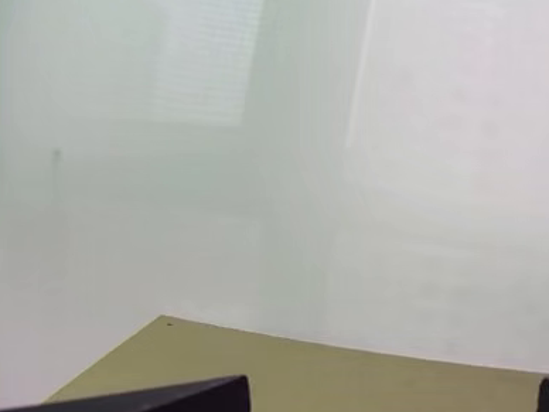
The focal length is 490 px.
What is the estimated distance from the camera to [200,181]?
590 millimetres

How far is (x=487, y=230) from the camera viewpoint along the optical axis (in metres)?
0.52

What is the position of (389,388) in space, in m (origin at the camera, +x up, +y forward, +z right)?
(-0.181, 0.451, 0.110)

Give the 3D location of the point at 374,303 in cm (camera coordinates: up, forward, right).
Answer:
(-11.4, 55.3, 11.5)

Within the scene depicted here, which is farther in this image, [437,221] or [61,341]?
[61,341]

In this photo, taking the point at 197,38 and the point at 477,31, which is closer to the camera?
the point at 477,31

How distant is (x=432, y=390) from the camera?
17.75 inches

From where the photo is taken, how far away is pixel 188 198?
1.946 ft

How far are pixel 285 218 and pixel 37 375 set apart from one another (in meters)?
0.46

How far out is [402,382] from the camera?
46.6 centimetres

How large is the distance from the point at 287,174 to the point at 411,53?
0.657ft

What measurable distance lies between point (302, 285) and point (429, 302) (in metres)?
0.15

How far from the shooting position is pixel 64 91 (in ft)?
2.06

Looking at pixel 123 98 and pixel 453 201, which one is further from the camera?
pixel 123 98

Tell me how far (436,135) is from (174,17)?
359mm

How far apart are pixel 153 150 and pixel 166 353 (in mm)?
248

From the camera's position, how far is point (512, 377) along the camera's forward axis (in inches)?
19.26

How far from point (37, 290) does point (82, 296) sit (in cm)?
8.6

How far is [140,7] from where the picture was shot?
0.60 metres

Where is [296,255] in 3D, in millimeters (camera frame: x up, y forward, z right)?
(-57, 569, 25)

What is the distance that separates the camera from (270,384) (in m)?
0.45
